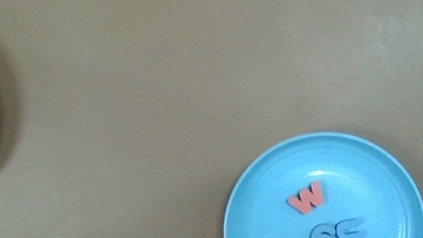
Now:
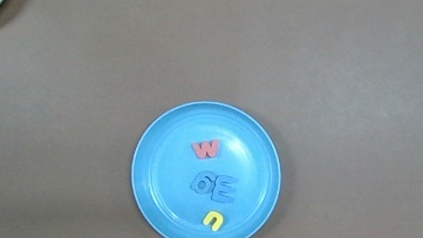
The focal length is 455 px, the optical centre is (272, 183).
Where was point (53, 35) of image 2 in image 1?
[66, 145]
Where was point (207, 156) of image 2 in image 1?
[313, 206]
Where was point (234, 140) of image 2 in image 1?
[338, 171]
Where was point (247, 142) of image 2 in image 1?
[354, 167]
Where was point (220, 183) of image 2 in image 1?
[344, 232]
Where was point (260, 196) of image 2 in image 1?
[400, 226]
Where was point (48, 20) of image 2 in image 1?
[53, 130]
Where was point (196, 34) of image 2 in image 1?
[232, 64]
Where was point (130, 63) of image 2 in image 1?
[170, 136]
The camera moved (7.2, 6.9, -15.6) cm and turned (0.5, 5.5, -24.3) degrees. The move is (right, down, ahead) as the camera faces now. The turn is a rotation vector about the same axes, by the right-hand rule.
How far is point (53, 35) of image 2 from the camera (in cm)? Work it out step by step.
Same point in image 1: (66, 145)
Lens distortion: small
Without the rotation = (66, 145) rotated by (-0.5, -5.5, 24.3) degrees = (48, 53)
Parallax in y = 53 - 35 = 18 px
Pixels from centre = 53 - 183 = -130 px
Depth = (focal length * move down - pixels from centre * move ahead) / parallax = (455 * 6.9 - (-130) * (-15.6)) / 18 = (3139.5 - 2028) / 18 = 1111.5 / 18 = 61.8 cm
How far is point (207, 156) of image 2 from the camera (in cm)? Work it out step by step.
Same point in image 1: (313, 206)
Lens distortion: small
Without the rotation = (313, 206) rotated by (-0.5, -5.5, 24.3) degrees = (257, 215)
Parallax in y = 215 - 156 = 59 px
Pixels from centre = 215 - 183 = 32 px
Depth = (focal length * move down - pixels from centre * move ahead) / parallax = (455 * 6.9 - 32 * (-15.6)) / 59 = (3139.5 - (-499.2)) / 59 = 3638.7 / 59 = 61.7 cm
